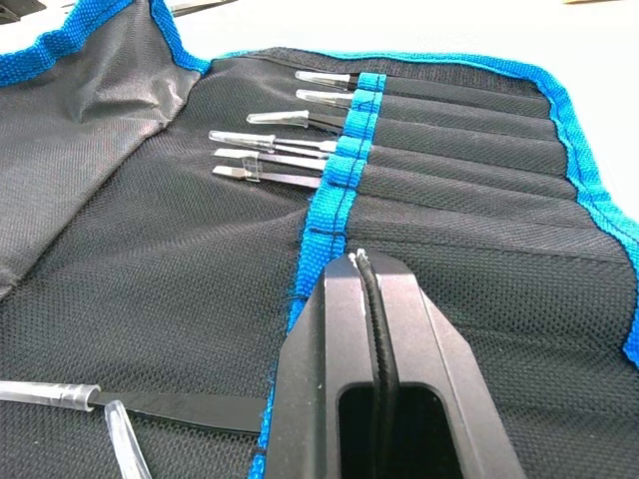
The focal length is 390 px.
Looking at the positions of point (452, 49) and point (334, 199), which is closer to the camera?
point (334, 199)

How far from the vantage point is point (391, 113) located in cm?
15.2

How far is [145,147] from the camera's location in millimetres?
144

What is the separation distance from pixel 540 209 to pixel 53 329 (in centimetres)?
14.0

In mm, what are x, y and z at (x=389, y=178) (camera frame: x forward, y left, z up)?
(124, -22, 19)

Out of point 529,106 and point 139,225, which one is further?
point 529,106

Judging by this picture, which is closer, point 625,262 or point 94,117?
point 625,262

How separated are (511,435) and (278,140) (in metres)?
0.121

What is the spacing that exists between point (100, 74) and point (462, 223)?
0.508ft

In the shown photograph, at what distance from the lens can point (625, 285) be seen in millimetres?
91

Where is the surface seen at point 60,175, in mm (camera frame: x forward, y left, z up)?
(129, 85, 21)

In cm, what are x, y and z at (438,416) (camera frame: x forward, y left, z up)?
(5.1, -1.6, -2.3)

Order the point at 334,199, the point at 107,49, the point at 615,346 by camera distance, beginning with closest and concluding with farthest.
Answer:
the point at 615,346
the point at 334,199
the point at 107,49

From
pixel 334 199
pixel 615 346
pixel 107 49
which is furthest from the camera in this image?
pixel 107 49

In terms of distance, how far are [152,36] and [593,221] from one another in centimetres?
18.9

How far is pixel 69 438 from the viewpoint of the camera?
8.6 centimetres

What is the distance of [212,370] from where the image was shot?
9.3cm

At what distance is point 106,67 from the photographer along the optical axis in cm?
16.3

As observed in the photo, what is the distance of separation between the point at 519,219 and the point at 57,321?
0.129m

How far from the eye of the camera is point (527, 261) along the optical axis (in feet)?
0.315

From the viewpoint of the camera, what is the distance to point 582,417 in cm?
8.2

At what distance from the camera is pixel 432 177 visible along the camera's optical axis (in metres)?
0.127

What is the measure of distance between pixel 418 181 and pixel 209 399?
3.39 inches
